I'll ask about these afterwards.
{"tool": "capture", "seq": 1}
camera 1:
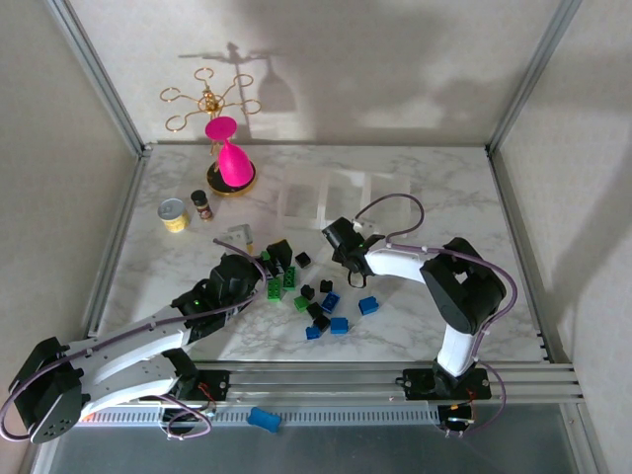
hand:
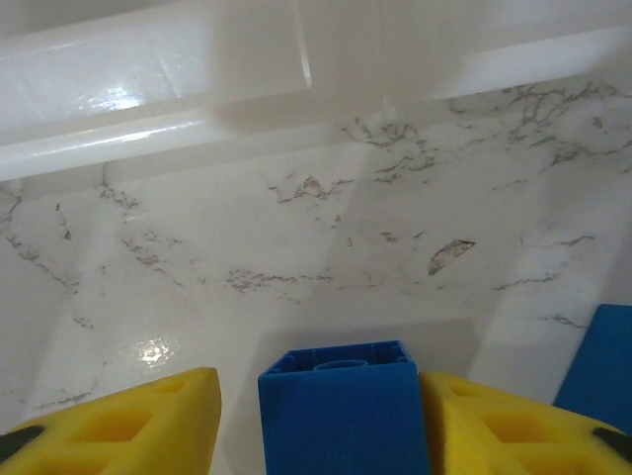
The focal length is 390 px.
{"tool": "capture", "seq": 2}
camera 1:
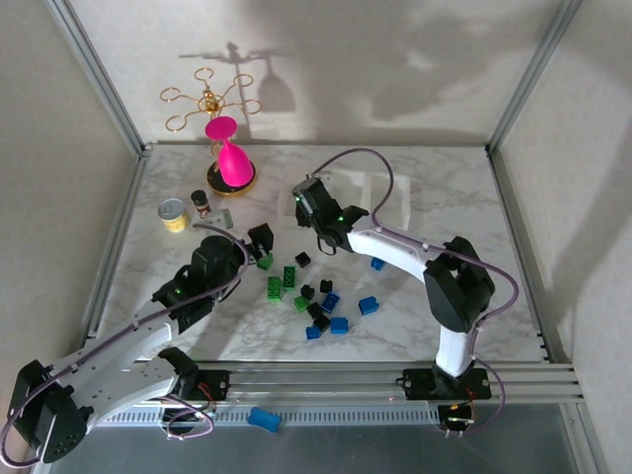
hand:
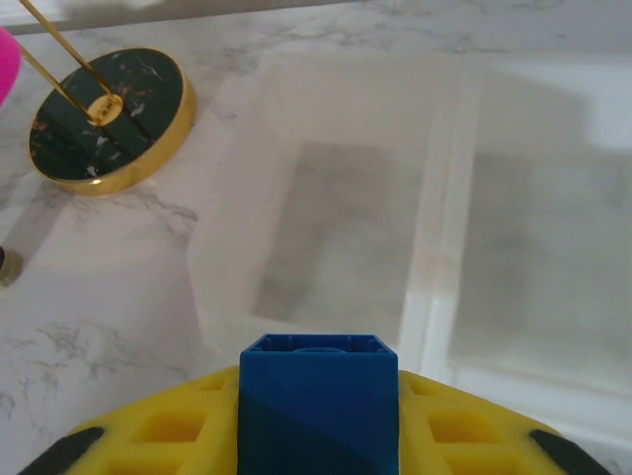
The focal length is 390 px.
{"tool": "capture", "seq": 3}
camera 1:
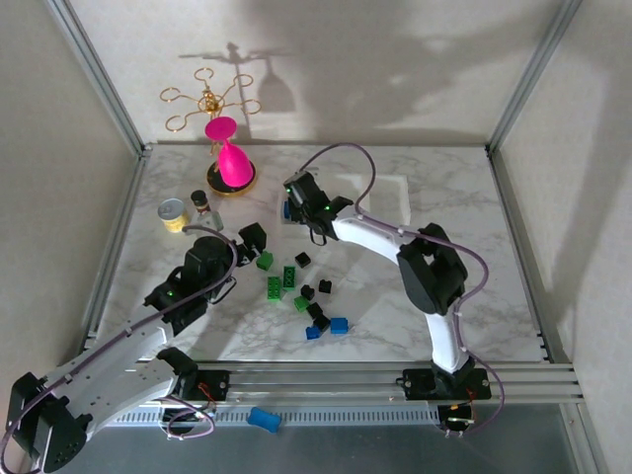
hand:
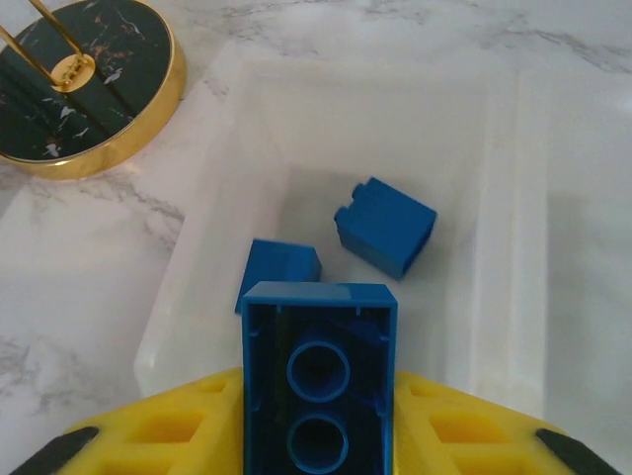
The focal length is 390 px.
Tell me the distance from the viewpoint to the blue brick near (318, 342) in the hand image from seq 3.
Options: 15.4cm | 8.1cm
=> 8.1cm
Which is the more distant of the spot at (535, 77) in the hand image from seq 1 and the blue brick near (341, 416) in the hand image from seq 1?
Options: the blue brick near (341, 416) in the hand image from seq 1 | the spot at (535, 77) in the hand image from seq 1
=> the spot at (535, 77) in the hand image from seq 1
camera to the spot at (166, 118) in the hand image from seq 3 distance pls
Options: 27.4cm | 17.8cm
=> 27.4cm
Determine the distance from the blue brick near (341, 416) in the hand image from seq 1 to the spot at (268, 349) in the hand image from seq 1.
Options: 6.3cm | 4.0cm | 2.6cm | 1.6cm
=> 4.0cm
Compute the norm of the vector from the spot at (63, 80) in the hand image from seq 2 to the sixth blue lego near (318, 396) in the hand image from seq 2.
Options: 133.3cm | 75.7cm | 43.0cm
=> 43.0cm
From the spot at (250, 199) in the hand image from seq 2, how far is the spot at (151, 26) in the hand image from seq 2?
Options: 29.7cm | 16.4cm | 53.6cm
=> 29.7cm
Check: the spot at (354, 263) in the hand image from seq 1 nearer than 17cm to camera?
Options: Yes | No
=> Yes
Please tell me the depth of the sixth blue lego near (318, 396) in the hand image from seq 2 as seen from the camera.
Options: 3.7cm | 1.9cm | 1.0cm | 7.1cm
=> 7.1cm
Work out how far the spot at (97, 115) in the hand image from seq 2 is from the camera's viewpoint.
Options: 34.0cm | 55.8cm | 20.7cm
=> 34.0cm
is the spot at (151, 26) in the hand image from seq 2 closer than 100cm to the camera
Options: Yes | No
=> Yes
